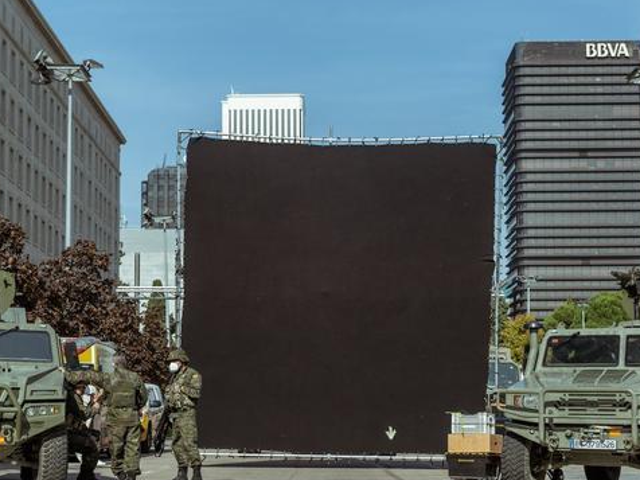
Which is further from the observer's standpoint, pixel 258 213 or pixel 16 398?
pixel 258 213

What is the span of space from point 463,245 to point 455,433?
5202 millimetres

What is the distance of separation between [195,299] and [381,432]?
159 inches

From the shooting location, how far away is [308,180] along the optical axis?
22.6m

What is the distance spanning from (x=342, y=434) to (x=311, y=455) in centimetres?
65

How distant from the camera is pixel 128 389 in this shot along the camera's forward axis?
17155mm

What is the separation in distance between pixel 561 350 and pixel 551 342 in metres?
0.20

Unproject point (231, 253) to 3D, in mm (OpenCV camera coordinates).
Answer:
(-1560, 238, 22370)

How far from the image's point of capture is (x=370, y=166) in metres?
22.7

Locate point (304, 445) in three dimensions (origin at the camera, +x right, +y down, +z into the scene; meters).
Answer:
(-0.27, 3.63, 22.27)

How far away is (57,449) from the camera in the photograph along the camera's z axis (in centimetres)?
1570

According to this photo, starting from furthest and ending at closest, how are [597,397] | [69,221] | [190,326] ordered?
[69,221] > [190,326] > [597,397]

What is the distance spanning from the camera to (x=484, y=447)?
58.2 ft

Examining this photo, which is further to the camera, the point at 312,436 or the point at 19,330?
the point at 312,436

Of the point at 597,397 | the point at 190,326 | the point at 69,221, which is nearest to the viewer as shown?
the point at 597,397

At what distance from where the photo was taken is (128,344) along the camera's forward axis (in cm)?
5810

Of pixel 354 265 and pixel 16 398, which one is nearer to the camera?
pixel 16 398

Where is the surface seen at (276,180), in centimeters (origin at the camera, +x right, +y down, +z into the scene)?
(-78, -106, 2257)

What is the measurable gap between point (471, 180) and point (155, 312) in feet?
177

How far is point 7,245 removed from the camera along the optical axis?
34169 mm

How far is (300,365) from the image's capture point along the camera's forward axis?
22434 millimetres

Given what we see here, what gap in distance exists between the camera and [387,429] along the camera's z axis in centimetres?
2234

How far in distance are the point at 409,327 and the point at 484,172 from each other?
10.2 ft
